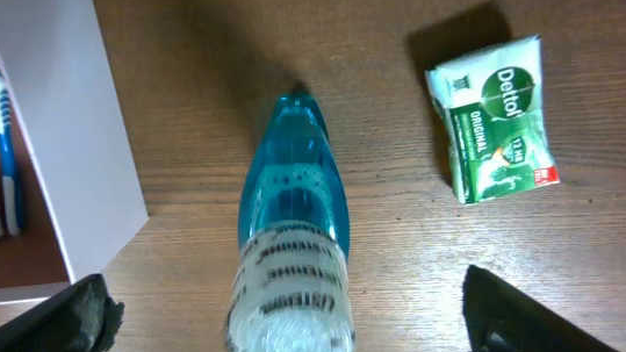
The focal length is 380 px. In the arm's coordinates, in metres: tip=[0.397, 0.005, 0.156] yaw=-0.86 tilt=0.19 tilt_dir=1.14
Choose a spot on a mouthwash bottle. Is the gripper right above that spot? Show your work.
Mouthwash bottle: at (288, 322)
Going straight down, the gripper lands at: (269, 295)
Offset right in the picture ≈ 0.006 m
Offset up in the picture ≈ 0.000 m
Picture right, in the arm's axes = (cos(yaw), sin(yaw)) = (cos(-0.86), sin(-0.86)) = (0.652, -0.758)
Picture up, in the arm's axes = (-sin(yaw), cos(yaw)) = (0.758, 0.652)
Move = offset right * picture right + offset up * picture up = 0.006 * (0.652, -0.758) + 0.000 * (0.758, 0.652) = (0.004, -0.005) m
New position = tip + move = (0.397, 0.005) + (0.004, -0.005) = (0.401, 0.000) m
Length of the move = sqrt(0.004^2 + (-0.005)^2) = 0.006 m
Lined up (within 0.02 m)? 0.006 < 0.02, so yes
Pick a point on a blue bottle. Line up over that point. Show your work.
Blue bottle: at (293, 188)
Going straight down, the gripper lands at: (269, 295)
Offset right in the picture ≈ 0.005 m
Offset up in the picture ≈ 0.018 m
Picture right, in the arm's axes = (cos(yaw), sin(yaw)) = (cos(-0.86), sin(-0.86)) = (0.652, -0.758)
Picture up, in the arm's axes = (-sin(yaw), cos(yaw)) = (0.758, 0.652)
Move = offset right * picture right + offset up * picture up = 0.005 * (0.652, -0.758) + 0.018 * (0.758, 0.652) = (0.017, 0.008) m
New position = tip + move = (0.397, 0.005) + (0.017, 0.008) = (0.414, 0.013) m
Length of the move = sqrt(0.017^2 + 0.008^2) = 0.019 m
Lined up before the move (within 0.02 m)? 0.019 < 0.02, so yes
